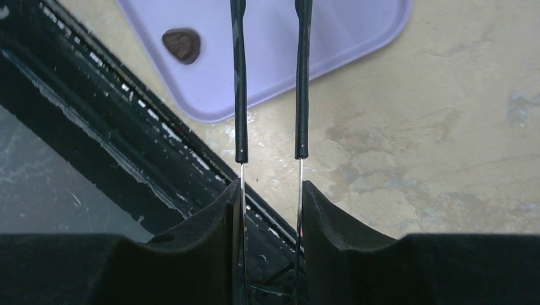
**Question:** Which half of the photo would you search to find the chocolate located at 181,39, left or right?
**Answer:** left

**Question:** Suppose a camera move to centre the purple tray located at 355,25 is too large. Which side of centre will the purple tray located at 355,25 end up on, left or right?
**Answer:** left

